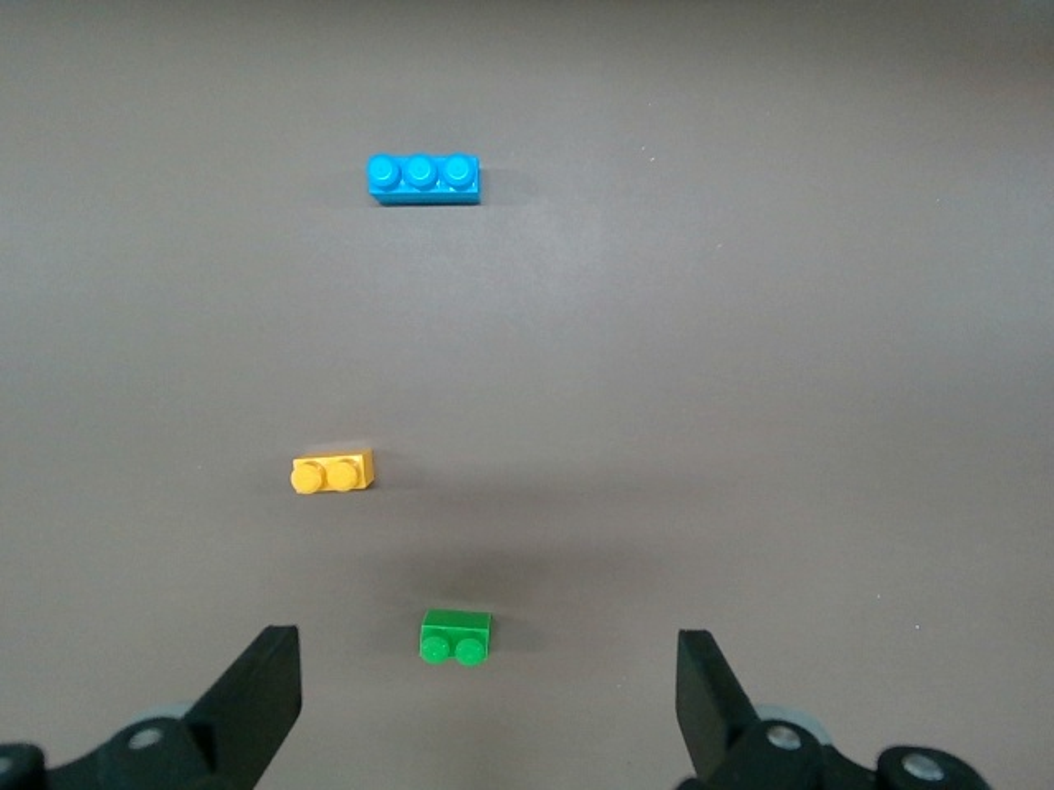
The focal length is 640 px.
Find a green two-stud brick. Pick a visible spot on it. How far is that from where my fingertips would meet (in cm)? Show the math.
Where the fingertips would meet: pixel (492, 643), depth ~ 16.4 cm
Green two-stud brick: pixel (457, 634), depth ~ 58.8 cm
Forward = object depth - fingertip depth = 58.8 - 16.4 = 42.4 cm
Right of the fingertips ~ -5.9 cm
Down from the fingertips ~ 15.2 cm
Straight-line distance = sqrt(forward**2 + right**2 + down**2) = sqrt(42.4**2 + (-5.9)**2 + 15.2**2) = 45.4 cm
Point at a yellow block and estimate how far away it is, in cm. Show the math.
Pixel: (333, 474)
Opposite edges: (290, 477), (373, 469)
Size in pixels = sqrt((373 - 290)**2 + (477 - 469)**2) = 83 px
Actual size ~ 7.2 cm
Depth = focal length * actual size / size in pixels = 640 * 7.2 / 83 = 55.5 cm
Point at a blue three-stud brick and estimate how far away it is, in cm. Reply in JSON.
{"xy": [425, 176], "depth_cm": 54.3}
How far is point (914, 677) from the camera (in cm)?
64.7
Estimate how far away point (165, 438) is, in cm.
60.1
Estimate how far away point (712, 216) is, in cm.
59.3
